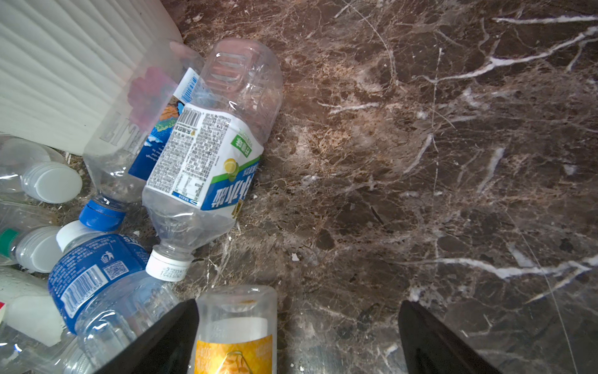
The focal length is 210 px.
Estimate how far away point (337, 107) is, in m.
0.215
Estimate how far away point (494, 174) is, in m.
0.170
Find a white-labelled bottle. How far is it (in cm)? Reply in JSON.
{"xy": [235, 337], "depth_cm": 13.0}
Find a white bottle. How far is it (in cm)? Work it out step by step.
Position in the image: (198, 184)
Edges: (154, 276), (267, 47)
Apparent span = √((267 − 154)² + (276 − 47)²) = 255 px
Real span ≈ 19.9 cm
Depth = focal length × real span ÷ apparent span = 210 × 19.9 ÷ 255 = 16.4 cm
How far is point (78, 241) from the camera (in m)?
0.180
